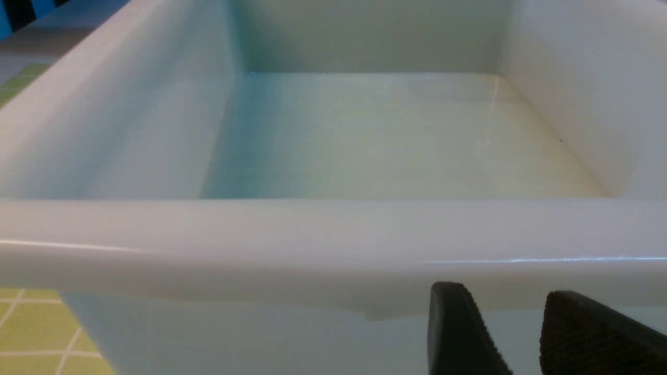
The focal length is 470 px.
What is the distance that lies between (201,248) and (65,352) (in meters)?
0.197

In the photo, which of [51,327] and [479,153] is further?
[479,153]

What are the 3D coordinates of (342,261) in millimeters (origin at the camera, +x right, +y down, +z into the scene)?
(2, 18, 124)

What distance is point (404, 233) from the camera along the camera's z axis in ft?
0.427

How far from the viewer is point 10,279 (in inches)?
5.09

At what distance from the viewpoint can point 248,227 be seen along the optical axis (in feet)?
0.433

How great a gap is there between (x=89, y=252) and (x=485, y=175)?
346mm

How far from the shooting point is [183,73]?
1.196ft

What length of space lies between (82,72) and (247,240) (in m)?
0.168

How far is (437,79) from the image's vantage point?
1.875ft

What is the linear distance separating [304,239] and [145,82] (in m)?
0.216

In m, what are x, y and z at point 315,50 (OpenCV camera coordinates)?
(-0.024, -0.167, 0.548)

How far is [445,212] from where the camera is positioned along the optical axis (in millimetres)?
137

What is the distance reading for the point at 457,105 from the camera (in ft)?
1.692

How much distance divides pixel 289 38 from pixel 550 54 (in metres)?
0.276

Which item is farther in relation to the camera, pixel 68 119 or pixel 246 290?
pixel 68 119

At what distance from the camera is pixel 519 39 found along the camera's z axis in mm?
518

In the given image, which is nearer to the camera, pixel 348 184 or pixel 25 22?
pixel 348 184

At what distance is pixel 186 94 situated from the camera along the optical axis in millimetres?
369

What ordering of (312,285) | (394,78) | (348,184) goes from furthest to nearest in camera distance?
1. (394,78)
2. (348,184)
3. (312,285)

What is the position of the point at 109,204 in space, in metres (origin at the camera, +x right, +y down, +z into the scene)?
(-0.066, 0.003, 0.138)

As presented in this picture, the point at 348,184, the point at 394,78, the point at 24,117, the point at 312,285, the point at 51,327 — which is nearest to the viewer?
the point at 312,285

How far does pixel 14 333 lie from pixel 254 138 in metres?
0.245
